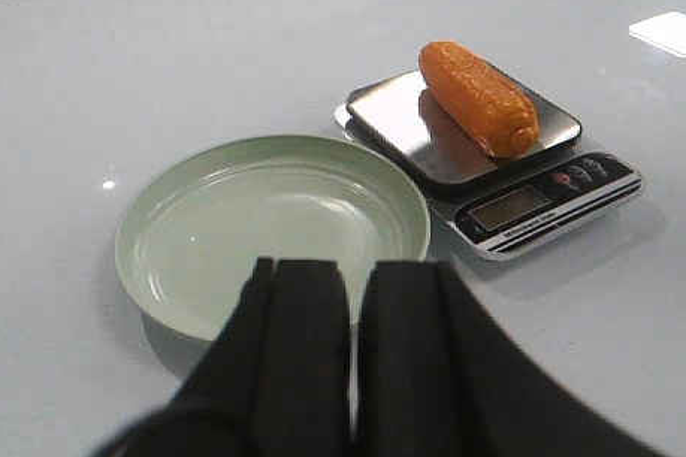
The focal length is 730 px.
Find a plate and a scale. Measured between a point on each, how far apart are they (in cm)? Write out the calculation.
Plate: at (272, 196), depth ≈ 52.4 cm
Scale: at (508, 206), depth ≈ 48.5 cm
Gap in the image plane ≈ 16.1 cm
Depth gap = 52.4 - 48.5 = 3.9 cm
Straight-line distance = √(gap in the image plane² + depth gap²) = √(16.1² + 3.9²) = 16.6 cm
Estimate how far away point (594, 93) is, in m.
0.648
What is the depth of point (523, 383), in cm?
8.0
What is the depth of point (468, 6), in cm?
79.7
